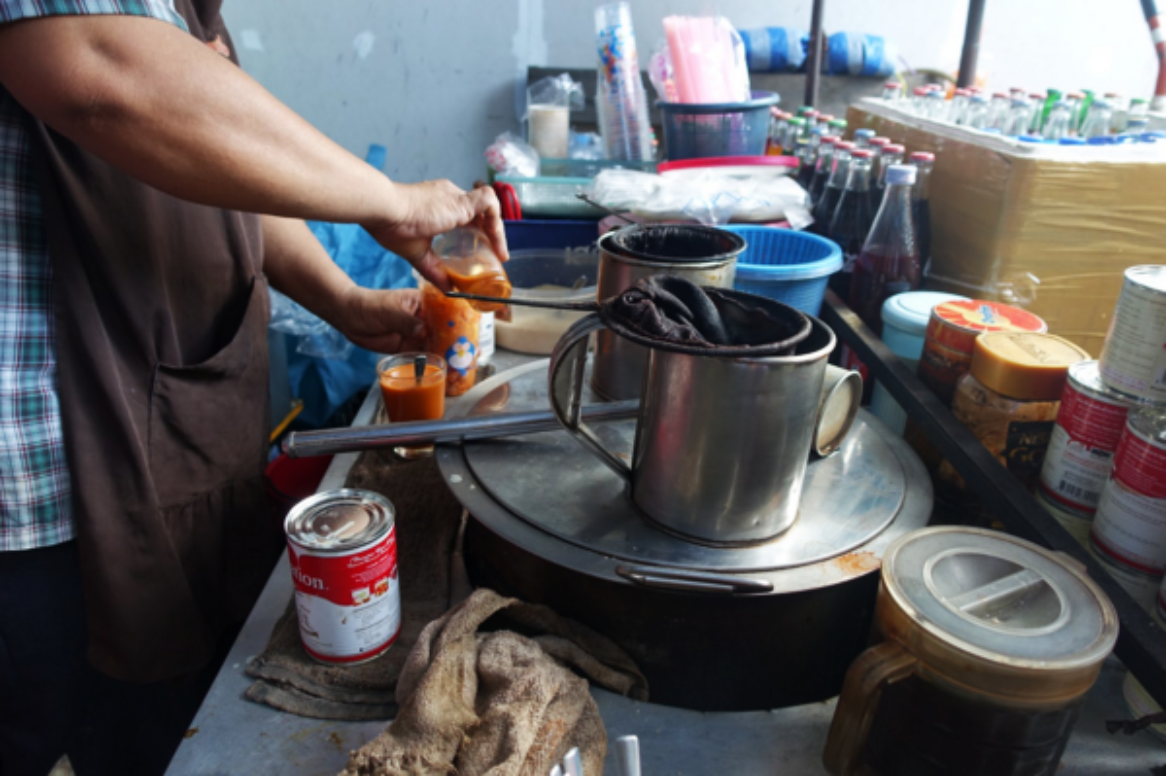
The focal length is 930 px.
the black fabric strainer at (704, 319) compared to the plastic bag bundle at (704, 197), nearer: the black fabric strainer
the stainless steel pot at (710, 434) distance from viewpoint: 562 mm
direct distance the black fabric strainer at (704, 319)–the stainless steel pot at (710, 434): 73 mm
